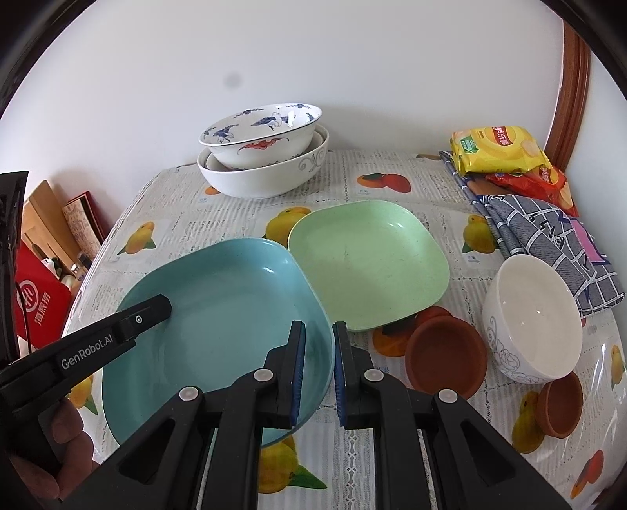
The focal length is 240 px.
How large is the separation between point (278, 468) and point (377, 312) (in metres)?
0.161

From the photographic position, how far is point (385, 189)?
333mm

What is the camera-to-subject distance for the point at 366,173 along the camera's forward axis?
0.361 m

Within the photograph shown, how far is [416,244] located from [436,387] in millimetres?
154

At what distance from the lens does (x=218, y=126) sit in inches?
12.59

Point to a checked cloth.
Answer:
(549, 235)

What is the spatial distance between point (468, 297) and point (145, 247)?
0.420m

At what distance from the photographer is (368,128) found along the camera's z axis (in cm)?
40.0

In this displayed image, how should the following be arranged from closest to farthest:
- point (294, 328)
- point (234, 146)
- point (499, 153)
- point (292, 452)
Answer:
point (294, 328) < point (292, 452) < point (234, 146) < point (499, 153)

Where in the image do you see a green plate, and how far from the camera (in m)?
[368, 259], 0.252 m

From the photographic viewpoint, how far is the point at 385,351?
192mm

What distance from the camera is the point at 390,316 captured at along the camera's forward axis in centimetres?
20.7

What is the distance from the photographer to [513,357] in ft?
0.407

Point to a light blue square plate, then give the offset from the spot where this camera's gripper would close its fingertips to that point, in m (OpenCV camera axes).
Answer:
(227,314), offset (-0.064, -0.004, 0.029)

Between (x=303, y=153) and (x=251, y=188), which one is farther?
(x=303, y=153)

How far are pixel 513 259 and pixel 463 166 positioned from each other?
9.07 inches

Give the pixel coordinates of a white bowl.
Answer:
(533, 314)

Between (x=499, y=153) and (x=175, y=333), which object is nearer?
(x=175, y=333)

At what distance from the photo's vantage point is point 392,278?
236 mm

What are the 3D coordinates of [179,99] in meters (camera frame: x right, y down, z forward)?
(-0.275, -0.332, 0.330)

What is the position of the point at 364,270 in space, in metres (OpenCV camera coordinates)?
(0.047, 0.003, 0.244)
